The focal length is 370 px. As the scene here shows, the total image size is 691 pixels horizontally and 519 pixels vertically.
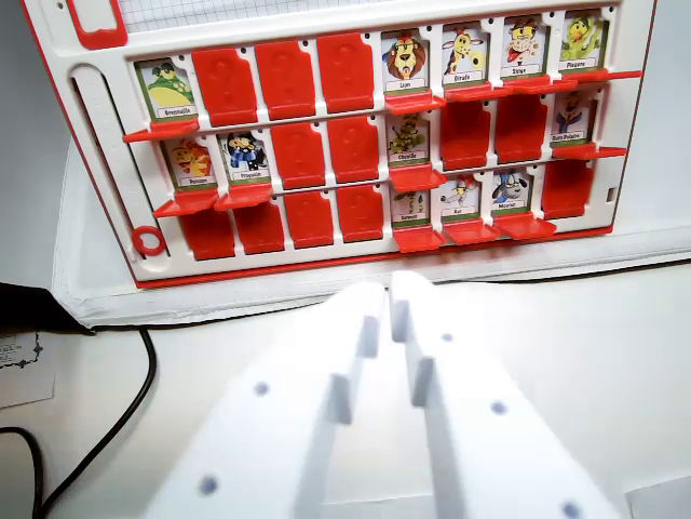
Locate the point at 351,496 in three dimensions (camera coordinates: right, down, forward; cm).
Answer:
(0.3, 14.8, 22.1)

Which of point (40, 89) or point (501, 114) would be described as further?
point (40, 89)

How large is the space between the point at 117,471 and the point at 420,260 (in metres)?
0.229

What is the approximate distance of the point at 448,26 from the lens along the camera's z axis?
0.196 metres

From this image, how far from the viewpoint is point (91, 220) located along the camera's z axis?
0.279 m

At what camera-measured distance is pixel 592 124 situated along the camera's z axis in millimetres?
221

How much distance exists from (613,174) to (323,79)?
187mm

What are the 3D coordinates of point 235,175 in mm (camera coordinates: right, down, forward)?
(-68, -43, 228)

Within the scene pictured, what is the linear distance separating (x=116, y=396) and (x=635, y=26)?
0.375 m

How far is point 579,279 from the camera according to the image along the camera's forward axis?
0.261 metres

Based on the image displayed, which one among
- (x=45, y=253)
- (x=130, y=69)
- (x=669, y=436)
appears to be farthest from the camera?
(x=45, y=253)

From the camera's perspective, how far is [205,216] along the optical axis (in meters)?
0.231

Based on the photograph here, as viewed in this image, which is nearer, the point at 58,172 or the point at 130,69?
the point at 130,69

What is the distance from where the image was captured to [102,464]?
0.747ft

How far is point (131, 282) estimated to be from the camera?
10.21 inches

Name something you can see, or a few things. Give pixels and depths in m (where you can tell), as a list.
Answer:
- white sheet (81,276): 0.263 m
- black cable (129,410)
- white table (605,356): 0.241 m
- small printed card (23,369): 0.252 m

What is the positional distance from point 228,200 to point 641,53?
0.787 ft

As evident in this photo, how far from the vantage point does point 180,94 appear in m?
0.204
